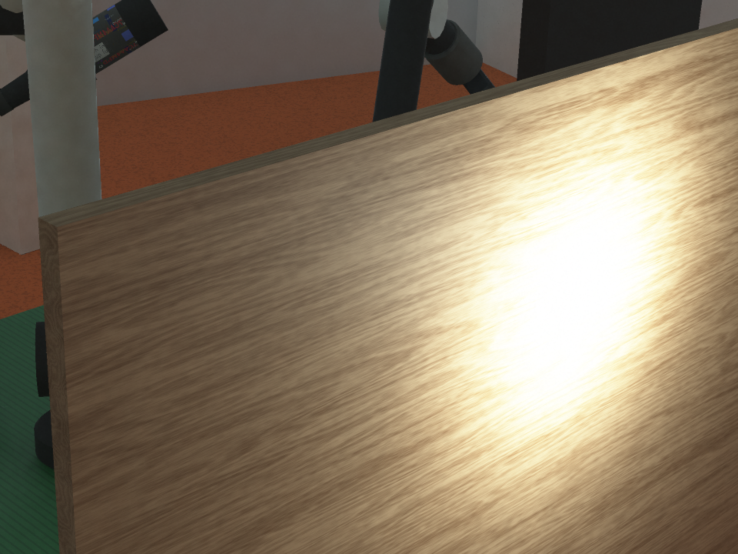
Give the range difference of pixel (376, 8) relative to pixel (38, 436). No need to be exact. 4.0 metres
Give the range difference of pixel (417, 22) relative to pixel (88, 52). No need to be exact. 0.3 metres
distance camera pixel (6, 28)
No need to be exact. 1.5 metres
I'd like the distance from the camera to pixel (84, 165). No need to be exact. 1.5 metres
How far back from the lens is pixel (44, 374)? No need to be exact. 1.6 metres
